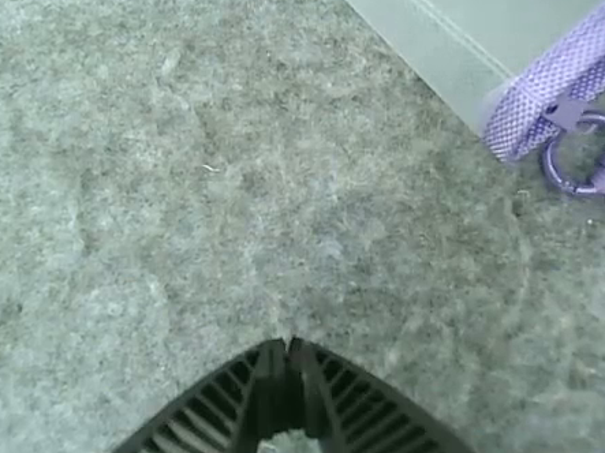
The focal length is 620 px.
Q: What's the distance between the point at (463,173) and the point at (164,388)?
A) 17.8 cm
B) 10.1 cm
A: B)
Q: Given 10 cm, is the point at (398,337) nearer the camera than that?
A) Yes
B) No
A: B)
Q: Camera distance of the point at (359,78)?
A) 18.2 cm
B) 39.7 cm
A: A)
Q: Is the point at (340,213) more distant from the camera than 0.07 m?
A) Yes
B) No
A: A)
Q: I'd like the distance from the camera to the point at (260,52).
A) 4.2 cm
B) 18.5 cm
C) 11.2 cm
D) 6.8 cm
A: B)
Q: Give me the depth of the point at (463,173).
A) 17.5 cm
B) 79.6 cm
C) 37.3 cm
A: A)
